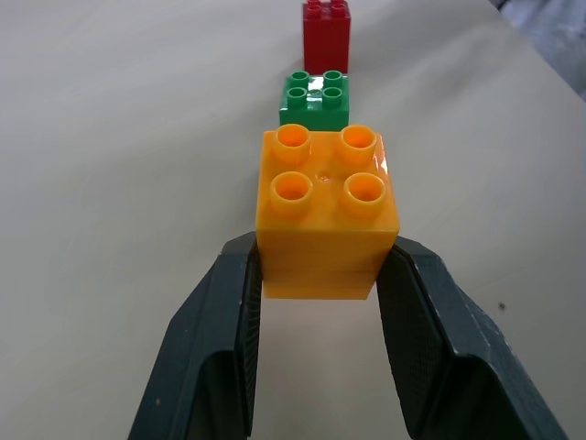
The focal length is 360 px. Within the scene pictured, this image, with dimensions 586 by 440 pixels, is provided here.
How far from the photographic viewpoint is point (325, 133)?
0.10 metres

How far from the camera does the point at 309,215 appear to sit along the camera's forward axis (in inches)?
3.29

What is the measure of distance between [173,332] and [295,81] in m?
0.15

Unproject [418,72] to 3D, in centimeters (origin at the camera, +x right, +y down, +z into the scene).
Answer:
(8.6, -10.1, 24.4)

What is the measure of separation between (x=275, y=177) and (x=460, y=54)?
0.23 meters

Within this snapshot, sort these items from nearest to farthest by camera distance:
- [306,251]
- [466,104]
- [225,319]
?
[225,319] < [306,251] < [466,104]

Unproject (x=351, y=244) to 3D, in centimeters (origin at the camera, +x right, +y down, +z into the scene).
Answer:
(1.4, 0.5, 8.4)

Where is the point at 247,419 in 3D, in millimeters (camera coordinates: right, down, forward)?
(-9, 38, 69)

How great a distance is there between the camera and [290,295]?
0.10 meters

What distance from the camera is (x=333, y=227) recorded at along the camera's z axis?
0.266ft

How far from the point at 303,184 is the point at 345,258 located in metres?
0.02

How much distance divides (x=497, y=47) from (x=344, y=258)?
0.859 ft

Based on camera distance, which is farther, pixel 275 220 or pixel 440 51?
pixel 440 51

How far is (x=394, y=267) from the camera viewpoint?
0.09 metres

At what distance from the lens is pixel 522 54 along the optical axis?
256 millimetres

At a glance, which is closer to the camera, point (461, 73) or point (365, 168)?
point (365, 168)

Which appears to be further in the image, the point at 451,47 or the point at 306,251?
the point at 451,47

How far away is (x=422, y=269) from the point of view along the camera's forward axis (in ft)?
0.24

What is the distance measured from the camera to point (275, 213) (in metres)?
0.09

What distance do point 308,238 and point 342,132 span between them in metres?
0.03

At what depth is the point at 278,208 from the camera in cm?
8.2

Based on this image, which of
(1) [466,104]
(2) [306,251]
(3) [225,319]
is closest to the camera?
(3) [225,319]

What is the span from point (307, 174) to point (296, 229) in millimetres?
18
